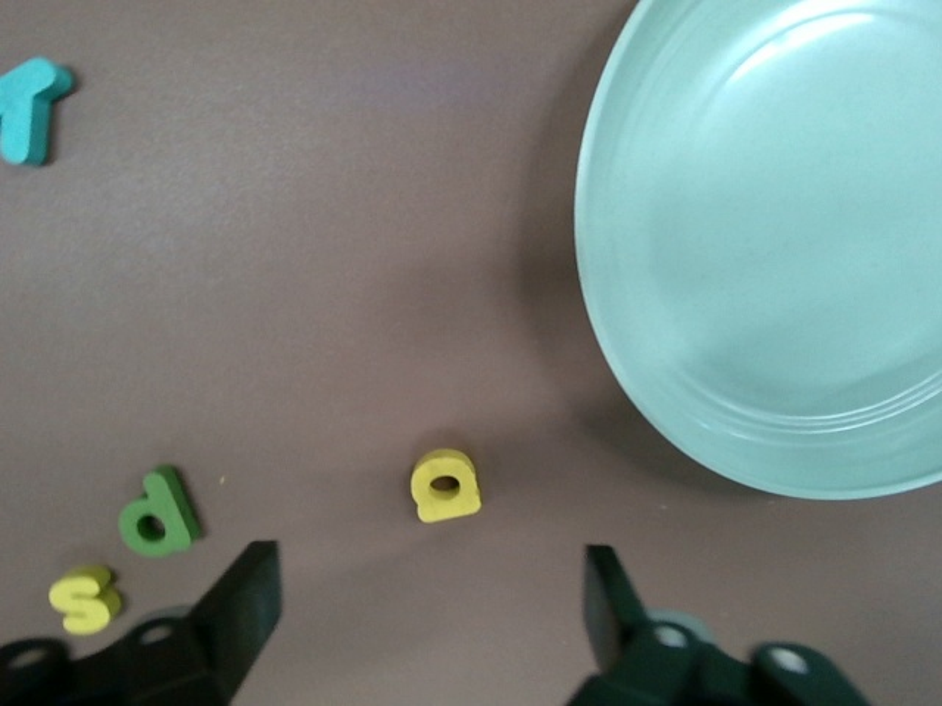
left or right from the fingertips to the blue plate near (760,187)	Right
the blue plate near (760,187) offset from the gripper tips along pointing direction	4 cm
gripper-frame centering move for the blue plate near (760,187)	Right by 11 cm and up by 11 cm
